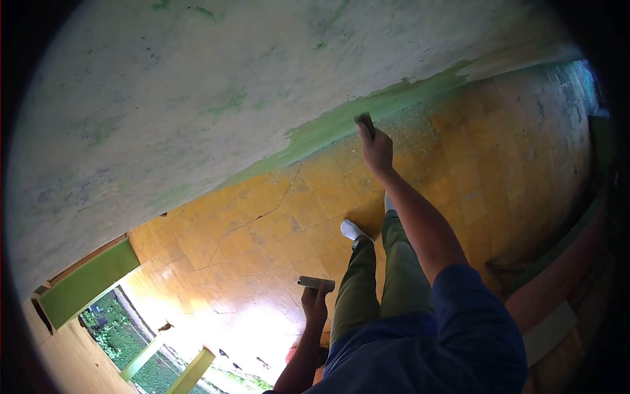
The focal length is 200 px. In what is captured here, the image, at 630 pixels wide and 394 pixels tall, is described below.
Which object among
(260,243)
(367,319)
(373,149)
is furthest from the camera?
(260,243)

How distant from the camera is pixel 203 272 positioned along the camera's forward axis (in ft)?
5.82

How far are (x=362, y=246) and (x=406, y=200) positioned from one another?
724 mm

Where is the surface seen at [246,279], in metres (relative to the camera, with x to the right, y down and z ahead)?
(-0.571, 0.628, 1.595)

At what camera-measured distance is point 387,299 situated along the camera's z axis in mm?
584

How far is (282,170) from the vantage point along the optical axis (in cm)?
120.4

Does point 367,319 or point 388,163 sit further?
point 367,319

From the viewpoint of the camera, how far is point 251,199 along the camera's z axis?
1.34m

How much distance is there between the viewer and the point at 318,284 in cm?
48.1

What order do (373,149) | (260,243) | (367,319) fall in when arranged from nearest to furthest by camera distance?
1. (373,149)
2. (367,319)
3. (260,243)

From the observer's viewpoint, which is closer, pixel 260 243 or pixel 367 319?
pixel 367 319

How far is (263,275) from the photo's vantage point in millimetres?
1531

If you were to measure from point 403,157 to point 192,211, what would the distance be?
165.1cm

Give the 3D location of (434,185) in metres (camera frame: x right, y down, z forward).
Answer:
(0.700, -0.123, 1.006)

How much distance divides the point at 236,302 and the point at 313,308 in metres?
1.68

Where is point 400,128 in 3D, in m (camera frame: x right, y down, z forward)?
(0.470, -0.419, 0.954)

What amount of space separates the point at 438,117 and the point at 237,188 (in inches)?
52.59

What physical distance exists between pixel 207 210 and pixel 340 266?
3.646 ft

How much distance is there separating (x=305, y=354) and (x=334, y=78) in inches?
21.81

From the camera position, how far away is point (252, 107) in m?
0.20

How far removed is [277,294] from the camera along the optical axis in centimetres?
158.0

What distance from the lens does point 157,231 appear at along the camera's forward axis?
184.5cm
